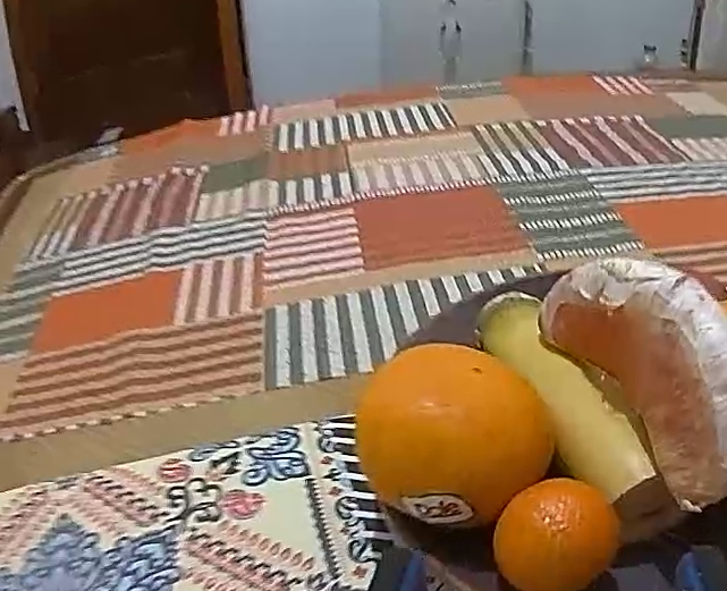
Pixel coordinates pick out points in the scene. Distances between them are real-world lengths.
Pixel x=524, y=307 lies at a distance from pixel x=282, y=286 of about 49 cm.
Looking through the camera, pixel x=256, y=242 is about 83 cm away.
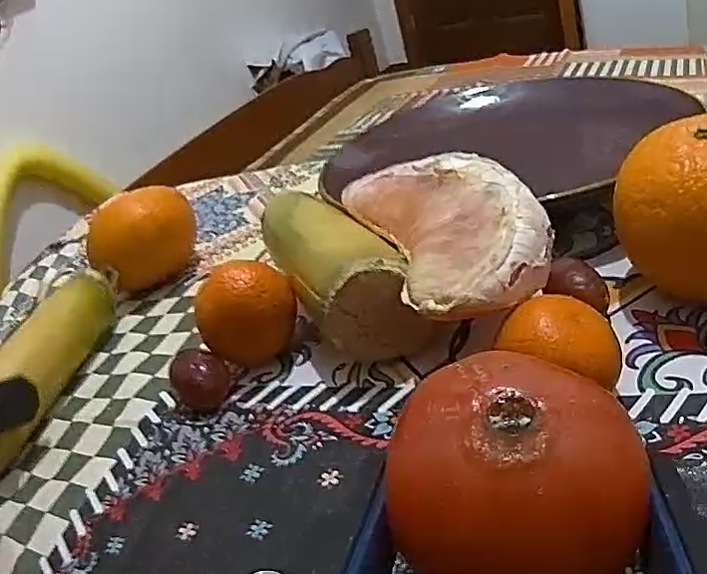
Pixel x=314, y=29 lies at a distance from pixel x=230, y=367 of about 243 cm.
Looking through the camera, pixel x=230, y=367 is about 22 cm away.
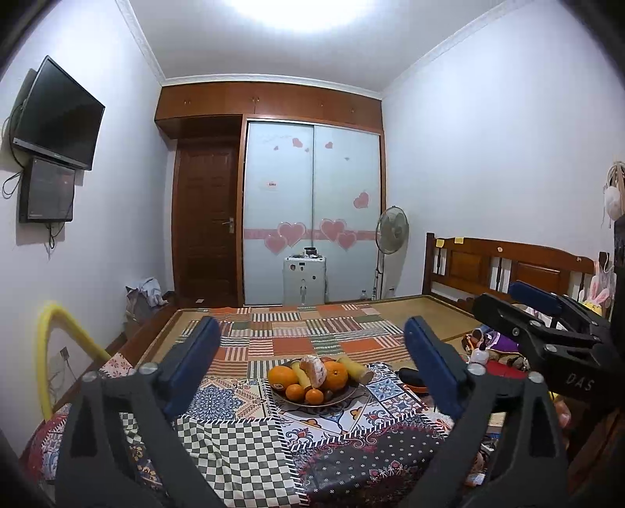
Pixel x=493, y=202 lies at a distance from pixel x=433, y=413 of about 137 cm.
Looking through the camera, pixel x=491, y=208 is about 119 cm away.
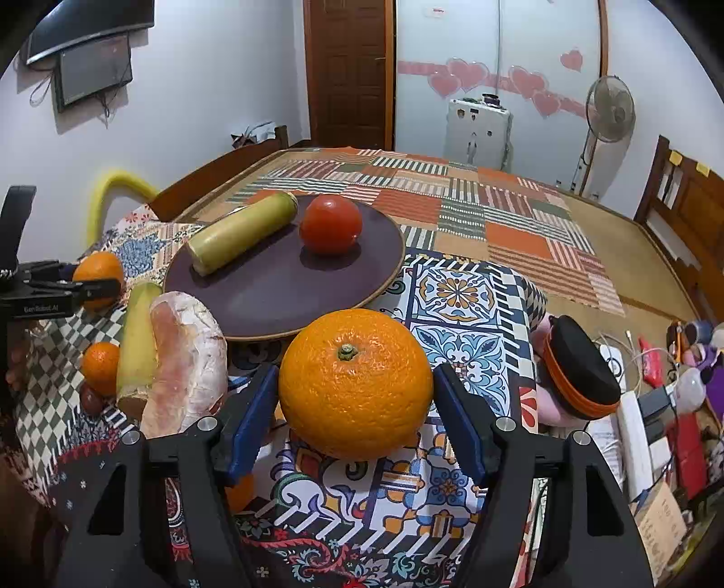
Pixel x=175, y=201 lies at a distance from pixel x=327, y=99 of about 219 cm.
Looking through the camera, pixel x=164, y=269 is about 24 cm away.
